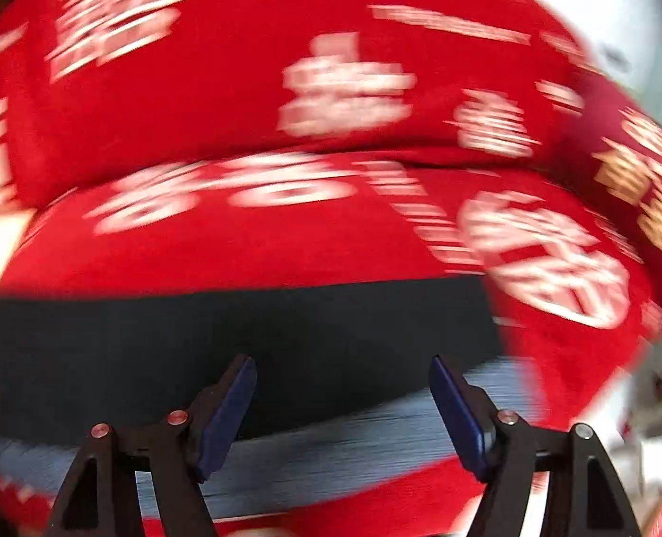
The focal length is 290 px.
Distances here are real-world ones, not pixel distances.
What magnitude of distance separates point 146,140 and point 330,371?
1.441 ft

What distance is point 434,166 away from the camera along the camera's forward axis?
499 mm

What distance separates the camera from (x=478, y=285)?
0.24m

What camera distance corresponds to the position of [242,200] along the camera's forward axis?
0.35 metres

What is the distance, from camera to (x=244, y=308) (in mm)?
213

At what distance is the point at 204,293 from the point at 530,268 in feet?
1.30

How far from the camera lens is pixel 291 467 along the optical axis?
0.15m

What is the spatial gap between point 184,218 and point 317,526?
334 millimetres

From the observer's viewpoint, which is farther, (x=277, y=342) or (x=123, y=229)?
(x=123, y=229)

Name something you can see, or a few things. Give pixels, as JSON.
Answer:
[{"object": "cushion", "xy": [656, 188]}]

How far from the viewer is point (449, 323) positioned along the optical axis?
21.5 centimetres

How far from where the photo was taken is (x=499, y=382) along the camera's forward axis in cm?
18.5

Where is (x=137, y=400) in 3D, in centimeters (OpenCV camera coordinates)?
(-13.9, 9.0, 15.7)

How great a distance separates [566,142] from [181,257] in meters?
0.81

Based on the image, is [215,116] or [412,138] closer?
[215,116]

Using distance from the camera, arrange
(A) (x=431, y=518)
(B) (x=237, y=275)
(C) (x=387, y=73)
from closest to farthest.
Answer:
1. (A) (x=431, y=518)
2. (B) (x=237, y=275)
3. (C) (x=387, y=73)

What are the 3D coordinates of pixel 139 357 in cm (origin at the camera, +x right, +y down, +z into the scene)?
(-14.5, 6.4, 17.8)

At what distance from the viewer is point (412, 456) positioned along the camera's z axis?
16.3 cm
